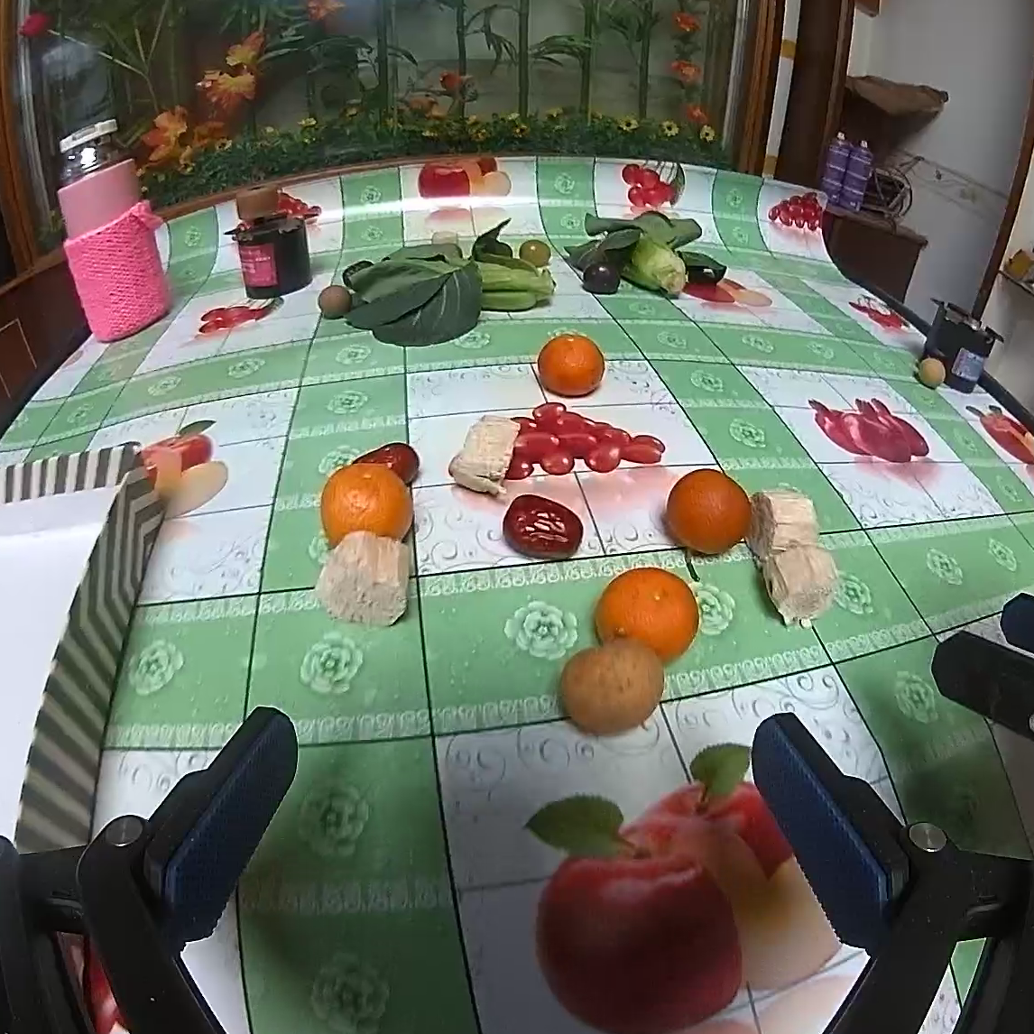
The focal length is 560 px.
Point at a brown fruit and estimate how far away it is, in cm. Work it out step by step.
Position in the image: (612, 685)
Edge pixels: (562, 703), (663, 672)
Span in the image = √((663 − 562)² + (703 − 672)²) = 106 px
Physical span ≈ 2.9 cm
Depth = focal length × physical span ÷ span in the image = 560 × 2.9 ÷ 106 = 15.3 cm
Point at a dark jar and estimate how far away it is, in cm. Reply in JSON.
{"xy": [271, 241], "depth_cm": 33.5}
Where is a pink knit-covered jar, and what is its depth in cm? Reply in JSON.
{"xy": [121, 281], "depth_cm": 30.5}
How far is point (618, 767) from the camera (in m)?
0.148
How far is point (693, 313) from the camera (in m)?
0.362
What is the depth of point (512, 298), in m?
0.331
